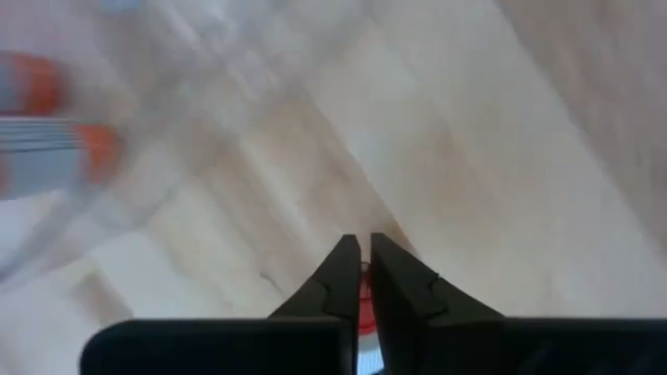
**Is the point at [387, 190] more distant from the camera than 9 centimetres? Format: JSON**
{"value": true}

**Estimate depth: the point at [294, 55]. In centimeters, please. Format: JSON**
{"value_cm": 16.0}

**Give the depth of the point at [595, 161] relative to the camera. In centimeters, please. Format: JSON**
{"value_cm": 14.0}

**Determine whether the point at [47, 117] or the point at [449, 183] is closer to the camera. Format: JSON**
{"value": "point at [449, 183]"}

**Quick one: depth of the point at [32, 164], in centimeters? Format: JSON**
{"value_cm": 14.3}

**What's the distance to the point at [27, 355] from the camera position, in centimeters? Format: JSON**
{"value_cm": 23.9}

